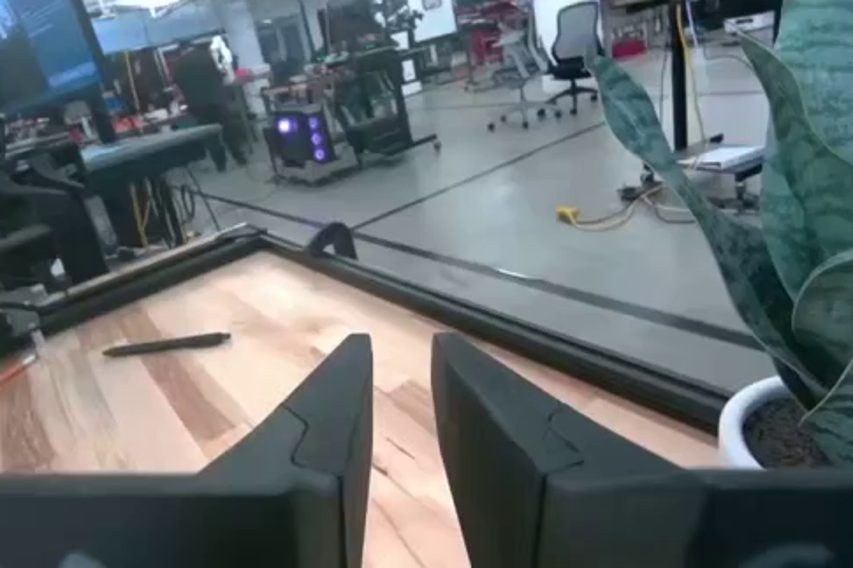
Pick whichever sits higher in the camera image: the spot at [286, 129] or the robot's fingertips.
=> the spot at [286, 129]
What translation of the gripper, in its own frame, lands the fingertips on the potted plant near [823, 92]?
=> 0.155 m right, 0.040 m up and 0.108 m forward
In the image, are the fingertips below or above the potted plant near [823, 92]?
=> below
